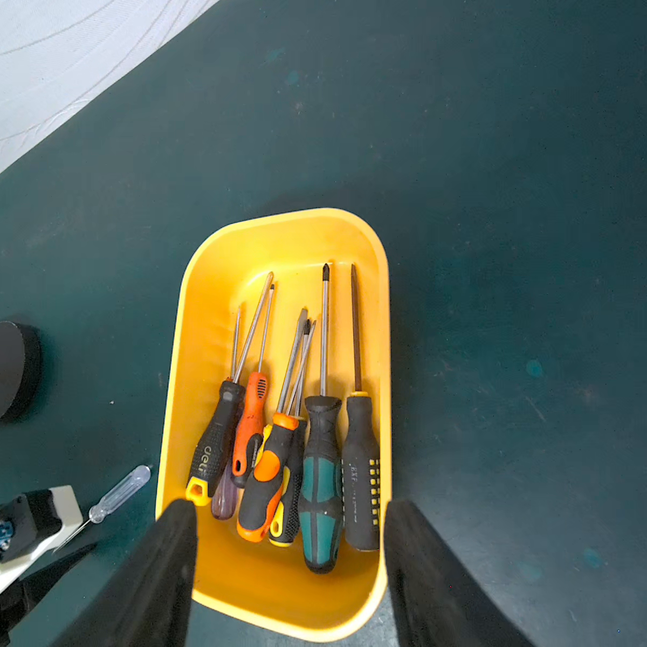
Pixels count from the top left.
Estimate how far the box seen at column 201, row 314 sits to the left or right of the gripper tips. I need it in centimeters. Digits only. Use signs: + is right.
-6.9
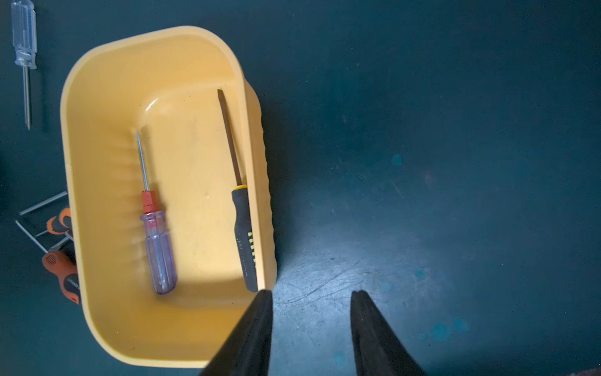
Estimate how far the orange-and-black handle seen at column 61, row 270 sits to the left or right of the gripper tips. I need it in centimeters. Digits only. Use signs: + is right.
-27.4
